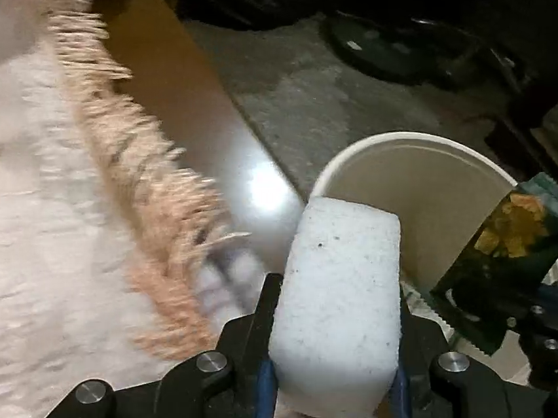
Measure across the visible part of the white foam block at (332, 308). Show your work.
Actual size ≈ 2.8 cm
Edge pixels: (278, 300), (399, 320)
Apparent size = √((399 - 278)² + (320 - 300)²) = 123 px
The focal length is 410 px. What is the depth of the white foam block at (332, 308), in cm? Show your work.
Distance from the camera = focal length × actual size / apparent size = 410 × 2.8 / 123 = 9.3 cm
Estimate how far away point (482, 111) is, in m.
1.144
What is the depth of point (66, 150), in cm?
17.6
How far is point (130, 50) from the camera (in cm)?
24.5
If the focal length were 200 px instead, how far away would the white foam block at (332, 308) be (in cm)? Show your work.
Distance from the camera = focal length × actual size / apparent size = 200 × 2.8 / 123 = 4.6 cm
